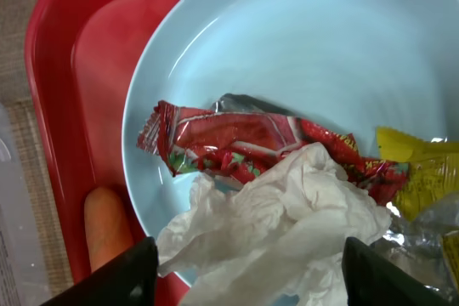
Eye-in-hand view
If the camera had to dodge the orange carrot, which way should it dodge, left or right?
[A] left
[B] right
[B]
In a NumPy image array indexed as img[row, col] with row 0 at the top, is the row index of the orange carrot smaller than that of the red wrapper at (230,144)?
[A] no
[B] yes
[A]
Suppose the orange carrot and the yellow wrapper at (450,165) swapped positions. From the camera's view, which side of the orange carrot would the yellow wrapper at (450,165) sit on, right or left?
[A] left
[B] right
[A]
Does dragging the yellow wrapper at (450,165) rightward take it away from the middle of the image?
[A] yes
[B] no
[A]
